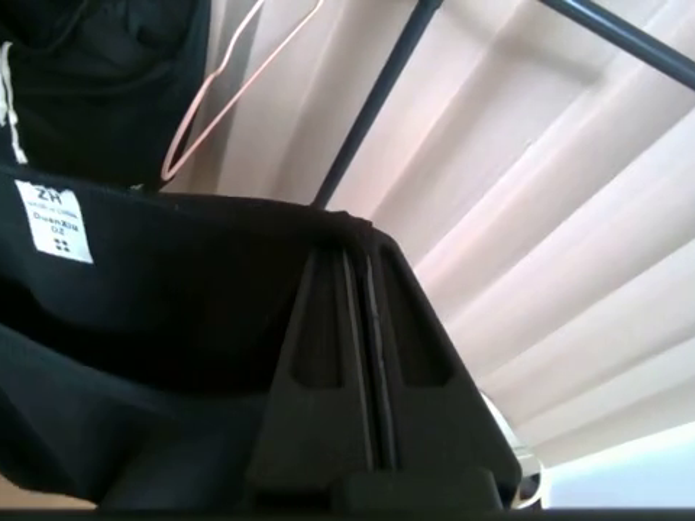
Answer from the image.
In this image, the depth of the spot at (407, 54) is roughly 46.7 centimeters.
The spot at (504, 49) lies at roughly 63.5 centimeters from the camera.
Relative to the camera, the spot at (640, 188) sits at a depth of 73.3 centimeters.
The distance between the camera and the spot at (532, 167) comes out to 74.4 centimeters.
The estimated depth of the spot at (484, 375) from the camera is 118.0 centimeters.
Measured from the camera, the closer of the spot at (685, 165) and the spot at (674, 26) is the spot at (674, 26).
